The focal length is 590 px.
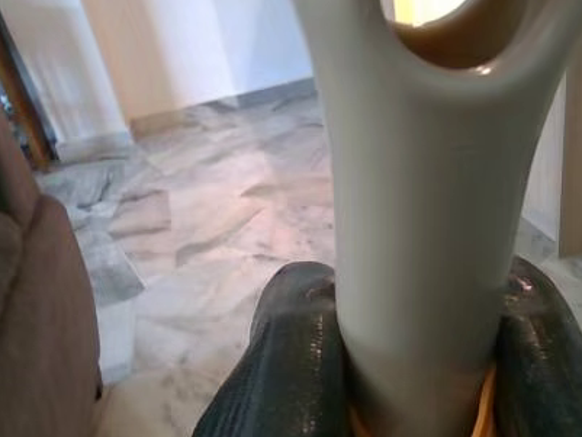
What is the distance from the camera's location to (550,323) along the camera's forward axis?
0.067 meters

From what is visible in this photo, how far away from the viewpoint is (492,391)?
0.226ft

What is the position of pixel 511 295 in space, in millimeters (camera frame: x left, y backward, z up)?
(-28, -72, -10)

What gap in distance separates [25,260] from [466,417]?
99.8 cm

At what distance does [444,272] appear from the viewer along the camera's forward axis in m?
0.060

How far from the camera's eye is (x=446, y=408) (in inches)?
2.71

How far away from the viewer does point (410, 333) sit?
64 mm

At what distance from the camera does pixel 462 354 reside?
0.066m

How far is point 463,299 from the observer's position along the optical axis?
0.062 m

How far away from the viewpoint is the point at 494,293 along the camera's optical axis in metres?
0.065

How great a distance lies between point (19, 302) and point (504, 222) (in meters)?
0.953

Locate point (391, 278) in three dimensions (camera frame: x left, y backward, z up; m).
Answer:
(-0.011, -0.062, -0.006)

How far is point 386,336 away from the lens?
0.065m

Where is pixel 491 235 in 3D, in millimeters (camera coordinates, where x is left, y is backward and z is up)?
(-21, -60, -2)

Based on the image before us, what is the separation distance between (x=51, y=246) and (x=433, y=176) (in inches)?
43.57
